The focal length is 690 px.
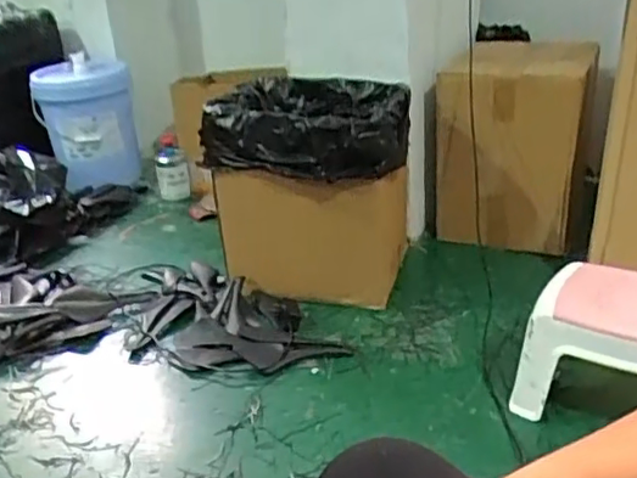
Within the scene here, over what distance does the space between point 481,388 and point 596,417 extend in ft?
0.640

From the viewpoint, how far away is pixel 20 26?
1.784 metres

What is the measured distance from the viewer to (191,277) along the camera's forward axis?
62.11 inches

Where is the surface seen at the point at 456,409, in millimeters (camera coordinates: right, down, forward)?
(235, 292, 1165)

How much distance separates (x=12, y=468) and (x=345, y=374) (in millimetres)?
588

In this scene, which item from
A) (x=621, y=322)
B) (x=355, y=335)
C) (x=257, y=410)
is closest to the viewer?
(x=621, y=322)

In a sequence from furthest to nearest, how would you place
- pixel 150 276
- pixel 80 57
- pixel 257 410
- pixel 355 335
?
pixel 80 57 → pixel 150 276 → pixel 355 335 → pixel 257 410

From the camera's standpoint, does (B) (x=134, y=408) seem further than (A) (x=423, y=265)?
No

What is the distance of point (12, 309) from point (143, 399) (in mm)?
371

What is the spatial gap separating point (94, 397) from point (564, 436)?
813 millimetres

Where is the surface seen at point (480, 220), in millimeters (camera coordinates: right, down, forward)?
(367, -41, 1568)

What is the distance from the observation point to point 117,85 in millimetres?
1880

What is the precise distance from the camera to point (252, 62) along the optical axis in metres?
2.001

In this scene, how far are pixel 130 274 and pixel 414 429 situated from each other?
0.807 m

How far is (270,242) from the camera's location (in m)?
1.413

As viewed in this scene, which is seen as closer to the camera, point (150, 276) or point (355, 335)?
point (355, 335)

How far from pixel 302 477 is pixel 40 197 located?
1063 mm

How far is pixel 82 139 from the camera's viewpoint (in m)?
1.928

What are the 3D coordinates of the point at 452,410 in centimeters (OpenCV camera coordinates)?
(22.9, 29.3, 116.1)

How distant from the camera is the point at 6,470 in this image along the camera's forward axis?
108.0 centimetres

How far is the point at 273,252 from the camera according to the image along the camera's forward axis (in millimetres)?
1433

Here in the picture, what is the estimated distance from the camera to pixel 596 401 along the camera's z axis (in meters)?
1.191

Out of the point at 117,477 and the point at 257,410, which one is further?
the point at 257,410
